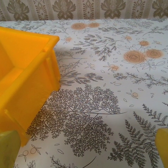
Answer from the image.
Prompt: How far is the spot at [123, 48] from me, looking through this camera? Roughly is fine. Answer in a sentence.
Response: The depth of the spot at [123, 48] is 0.29 m.

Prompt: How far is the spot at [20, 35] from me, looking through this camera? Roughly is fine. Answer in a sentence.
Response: The depth of the spot at [20, 35] is 0.20 m.

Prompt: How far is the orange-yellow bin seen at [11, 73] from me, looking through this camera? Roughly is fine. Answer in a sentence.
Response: The depth of the orange-yellow bin seen at [11, 73] is 0.25 m.

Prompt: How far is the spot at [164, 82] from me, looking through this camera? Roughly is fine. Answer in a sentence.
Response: The depth of the spot at [164, 82] is 0.22 m.

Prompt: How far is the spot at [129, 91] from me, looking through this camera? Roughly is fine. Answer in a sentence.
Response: The depth of the spot at [129, 91] is 0.21 m.

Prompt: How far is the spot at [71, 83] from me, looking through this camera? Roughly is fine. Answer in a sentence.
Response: The depth of the spot at [71, 83] is 0.23 m.

